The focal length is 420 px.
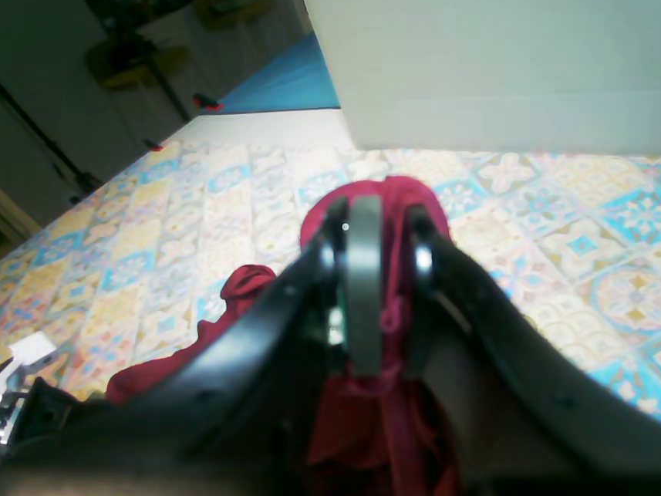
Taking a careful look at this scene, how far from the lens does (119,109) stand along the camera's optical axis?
252.8cm

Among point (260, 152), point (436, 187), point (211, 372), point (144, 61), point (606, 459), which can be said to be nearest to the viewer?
point (606, 459)

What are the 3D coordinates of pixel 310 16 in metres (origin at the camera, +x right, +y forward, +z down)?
(-0.028, 0.646, -0.353)

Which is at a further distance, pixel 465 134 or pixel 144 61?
pixel 144 61

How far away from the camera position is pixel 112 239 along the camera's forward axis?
844 millimetres

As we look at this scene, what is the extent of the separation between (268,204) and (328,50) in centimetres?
27.2

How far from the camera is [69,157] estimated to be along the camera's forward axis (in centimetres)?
240.8

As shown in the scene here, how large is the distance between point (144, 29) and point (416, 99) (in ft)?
8.151

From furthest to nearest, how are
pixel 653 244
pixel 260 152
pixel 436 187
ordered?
pixel 260 152
pixel 436 187
pixel 653 244

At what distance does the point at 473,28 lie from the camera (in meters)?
0.529

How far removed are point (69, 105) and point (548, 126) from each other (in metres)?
2.522

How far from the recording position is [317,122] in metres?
0.932

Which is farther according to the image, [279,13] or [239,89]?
[279,13]

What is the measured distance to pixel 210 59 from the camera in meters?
2.828

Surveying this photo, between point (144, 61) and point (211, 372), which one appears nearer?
point (211, 372)

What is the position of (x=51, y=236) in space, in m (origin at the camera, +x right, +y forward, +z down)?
(-0.565, 0.937, -0.024)

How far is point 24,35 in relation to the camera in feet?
7.235

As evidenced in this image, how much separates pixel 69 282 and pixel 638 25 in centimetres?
91.6

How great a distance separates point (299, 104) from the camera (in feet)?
3.403

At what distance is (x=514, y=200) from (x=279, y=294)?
546 mm

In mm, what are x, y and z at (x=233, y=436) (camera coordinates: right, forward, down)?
(-12, 55, 24)

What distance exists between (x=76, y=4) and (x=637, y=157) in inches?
107.68

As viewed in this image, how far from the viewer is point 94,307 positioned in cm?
70.3
